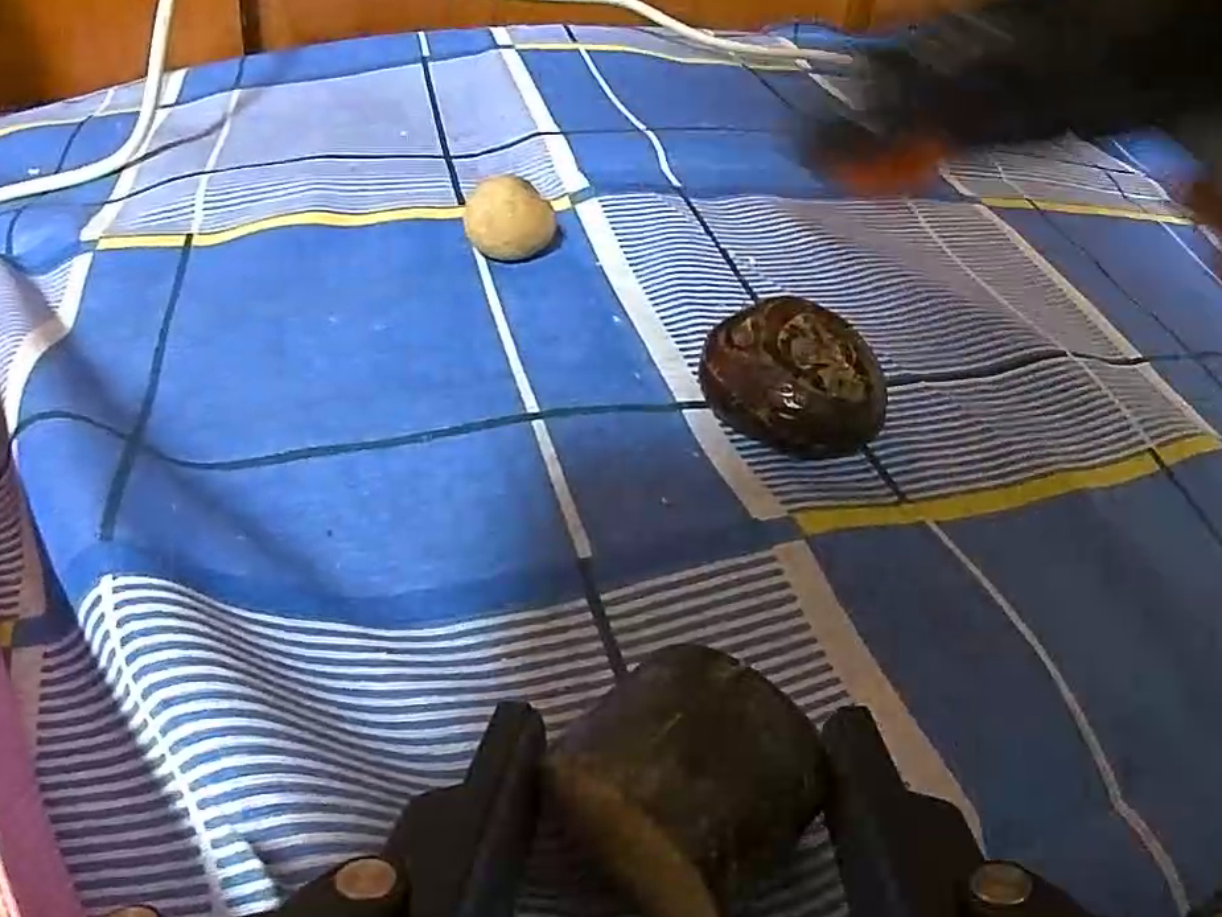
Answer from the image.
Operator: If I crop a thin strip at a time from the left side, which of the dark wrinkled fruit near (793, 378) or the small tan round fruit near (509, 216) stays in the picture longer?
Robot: the dark wrinkled fruit
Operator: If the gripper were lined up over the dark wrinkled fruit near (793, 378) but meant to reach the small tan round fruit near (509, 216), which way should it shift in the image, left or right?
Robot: left
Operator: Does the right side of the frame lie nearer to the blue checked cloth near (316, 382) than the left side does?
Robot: no
